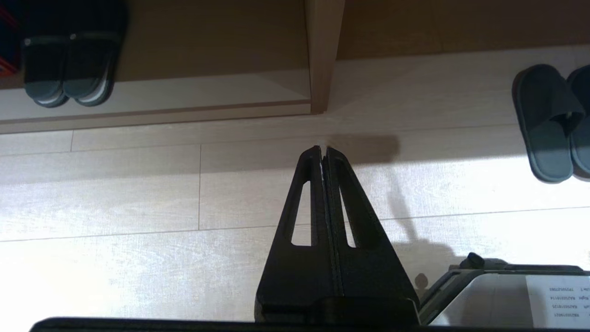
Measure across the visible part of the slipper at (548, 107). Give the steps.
Physical size: about 26.3 cm
Edge pixels: (537, 65), (568, 178)
Apparent size = sqrt((568 - 537)^2 + (178 - 65)^2) = 117 px
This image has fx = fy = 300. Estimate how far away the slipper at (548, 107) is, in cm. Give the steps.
Depth = focal length * physical size / apparent size = 300 * 26.3 / 117 = 67.4 cm
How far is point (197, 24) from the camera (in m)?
0.676
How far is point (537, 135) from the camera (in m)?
0.658
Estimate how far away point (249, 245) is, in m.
0.632
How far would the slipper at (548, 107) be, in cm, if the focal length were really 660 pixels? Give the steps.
Depth = focal length * physical size / apparent size = 660 * 26.3 / 117 = 148.4 cm
